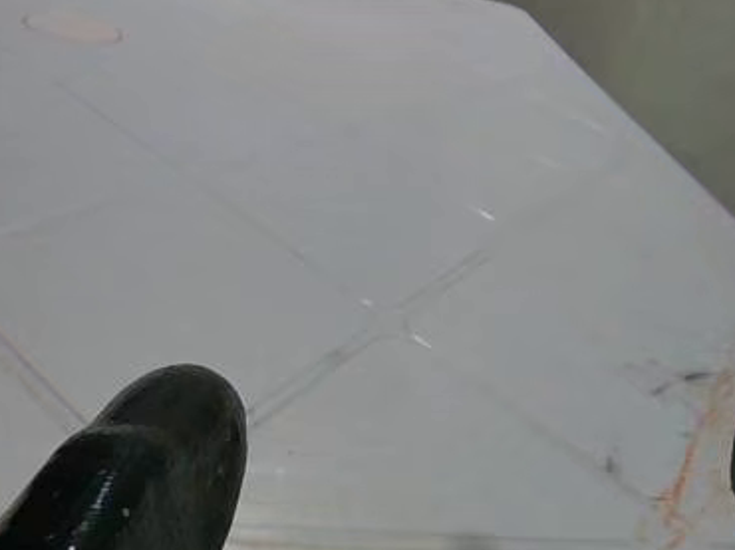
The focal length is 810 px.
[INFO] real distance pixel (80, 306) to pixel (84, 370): 0.033 m
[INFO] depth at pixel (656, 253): 0.416 m
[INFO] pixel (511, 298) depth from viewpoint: 0.331 m
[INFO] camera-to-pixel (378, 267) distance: 0.328 m
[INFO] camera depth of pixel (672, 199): 0.499 m
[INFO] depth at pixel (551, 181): 0.469 m
